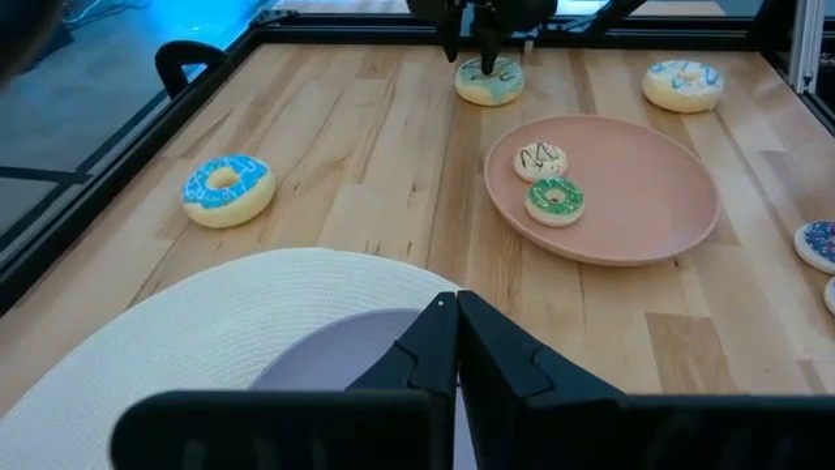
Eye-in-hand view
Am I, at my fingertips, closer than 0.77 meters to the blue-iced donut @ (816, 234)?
yes

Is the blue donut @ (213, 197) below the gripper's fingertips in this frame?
no

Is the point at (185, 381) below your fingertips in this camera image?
yes

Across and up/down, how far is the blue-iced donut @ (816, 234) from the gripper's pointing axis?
right: 0.299 meters; down: 0.053 meters

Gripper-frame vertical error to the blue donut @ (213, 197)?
down: 0.037 meters

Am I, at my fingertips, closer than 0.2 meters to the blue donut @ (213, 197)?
no

